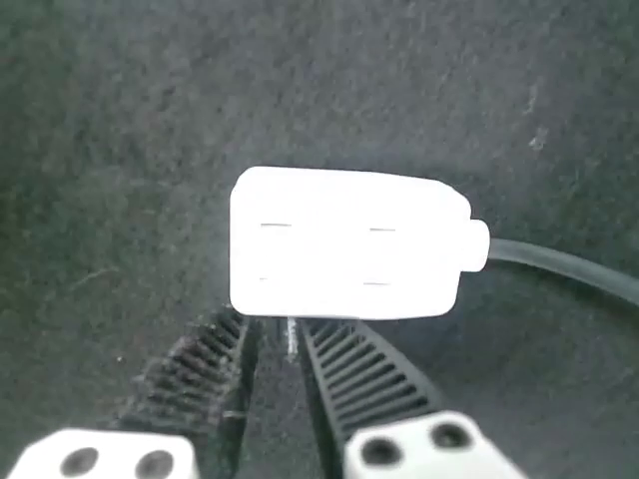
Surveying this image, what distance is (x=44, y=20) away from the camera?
0.097 m

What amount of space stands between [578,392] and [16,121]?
0.519ft

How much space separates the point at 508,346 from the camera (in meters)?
0.120

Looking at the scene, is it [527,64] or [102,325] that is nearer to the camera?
[527,64]

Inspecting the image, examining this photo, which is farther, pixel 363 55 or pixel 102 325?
pixel 102 325

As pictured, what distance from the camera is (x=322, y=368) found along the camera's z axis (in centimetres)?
9.5

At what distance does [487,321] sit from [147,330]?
89mm

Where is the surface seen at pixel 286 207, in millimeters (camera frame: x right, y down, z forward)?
(-5, -5, 86)

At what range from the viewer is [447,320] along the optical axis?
11.8cm

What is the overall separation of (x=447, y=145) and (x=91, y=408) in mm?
119

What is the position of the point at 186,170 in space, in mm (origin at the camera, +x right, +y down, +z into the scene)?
(-30, -15, 107)

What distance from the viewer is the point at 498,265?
0.371ft

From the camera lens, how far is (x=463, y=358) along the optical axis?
0.121 metres

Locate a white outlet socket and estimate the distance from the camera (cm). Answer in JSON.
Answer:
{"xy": [344, 244], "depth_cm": 8.9}

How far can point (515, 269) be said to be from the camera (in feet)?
0.373

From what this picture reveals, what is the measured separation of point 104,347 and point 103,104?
0.208 feet

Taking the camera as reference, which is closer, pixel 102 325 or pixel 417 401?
pixel 417 401

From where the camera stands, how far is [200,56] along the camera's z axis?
99mm
